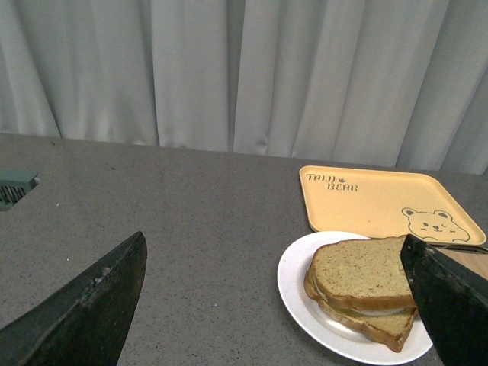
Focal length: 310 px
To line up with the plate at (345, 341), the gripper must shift right.
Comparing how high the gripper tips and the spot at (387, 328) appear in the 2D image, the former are higher.
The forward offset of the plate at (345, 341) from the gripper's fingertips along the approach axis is 0.127m.
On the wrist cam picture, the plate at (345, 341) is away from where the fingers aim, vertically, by 0.250m down.
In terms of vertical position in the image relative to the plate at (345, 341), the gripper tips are further up.
